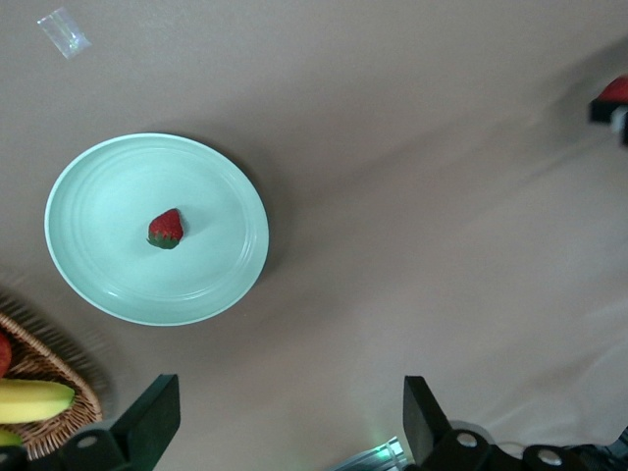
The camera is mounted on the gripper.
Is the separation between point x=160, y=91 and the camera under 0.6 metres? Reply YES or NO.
YES

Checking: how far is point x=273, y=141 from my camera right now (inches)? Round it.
15 inches.

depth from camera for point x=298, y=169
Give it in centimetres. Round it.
The depth is 39 centimetres.

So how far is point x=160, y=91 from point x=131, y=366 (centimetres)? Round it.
I'd say 31 centimetres.

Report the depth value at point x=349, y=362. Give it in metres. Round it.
It's roughly 0.51 metres from the lens.

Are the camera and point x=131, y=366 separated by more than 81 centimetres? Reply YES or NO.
NO

